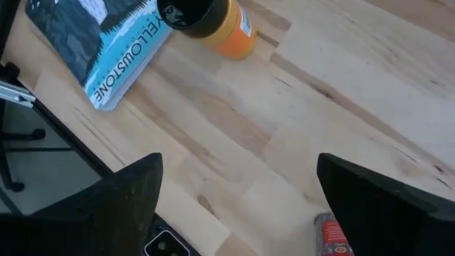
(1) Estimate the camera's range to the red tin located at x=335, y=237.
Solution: approx. 8 inches
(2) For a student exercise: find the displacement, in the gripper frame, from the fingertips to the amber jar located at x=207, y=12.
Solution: left: 1 inch, up: 3 inches and forward: 3 inches
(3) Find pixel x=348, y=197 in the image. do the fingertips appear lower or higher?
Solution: higher
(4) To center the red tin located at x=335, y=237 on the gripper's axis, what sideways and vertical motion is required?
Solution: right: 3 inches and down: 4 inches
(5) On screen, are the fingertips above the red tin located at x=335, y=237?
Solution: yes
